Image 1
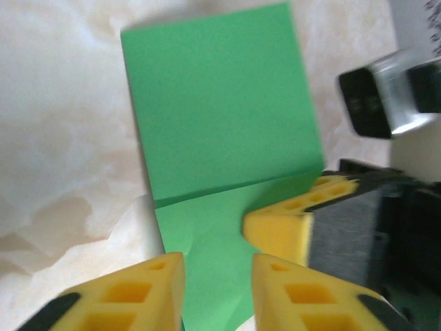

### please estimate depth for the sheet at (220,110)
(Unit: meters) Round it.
0.15 m

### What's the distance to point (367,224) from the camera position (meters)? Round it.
0.13 m

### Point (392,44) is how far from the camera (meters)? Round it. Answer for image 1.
0.47 m

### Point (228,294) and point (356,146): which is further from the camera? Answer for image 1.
point (356,146)

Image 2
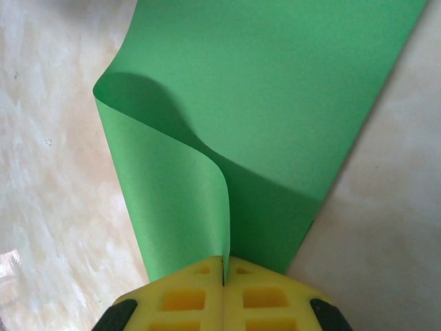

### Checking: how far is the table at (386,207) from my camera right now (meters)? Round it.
0.07 m

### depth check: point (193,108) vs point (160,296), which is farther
point (193,108)

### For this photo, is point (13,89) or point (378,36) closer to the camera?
point (378,36)

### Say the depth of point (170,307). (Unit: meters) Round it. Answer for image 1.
0.07 m

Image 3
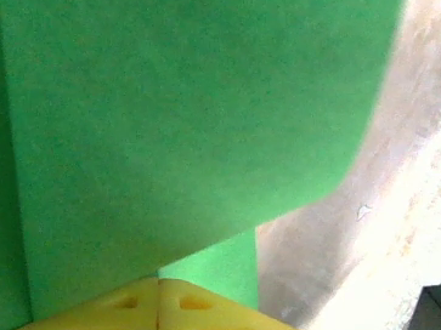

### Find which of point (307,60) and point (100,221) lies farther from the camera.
point (307,60)

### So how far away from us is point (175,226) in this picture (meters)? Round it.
0.09 m

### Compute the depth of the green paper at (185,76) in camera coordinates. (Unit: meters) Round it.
0.08 m

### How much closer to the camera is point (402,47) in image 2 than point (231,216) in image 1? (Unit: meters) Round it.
0.09 m

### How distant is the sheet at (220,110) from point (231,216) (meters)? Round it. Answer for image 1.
0.06 m

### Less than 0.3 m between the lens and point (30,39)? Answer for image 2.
yes

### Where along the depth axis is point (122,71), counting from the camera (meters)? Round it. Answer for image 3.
0.07 m

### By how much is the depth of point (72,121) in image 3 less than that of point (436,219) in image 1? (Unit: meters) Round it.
0.06 m

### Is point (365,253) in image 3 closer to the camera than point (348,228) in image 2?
no

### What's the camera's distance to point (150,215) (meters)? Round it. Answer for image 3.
0.08 m

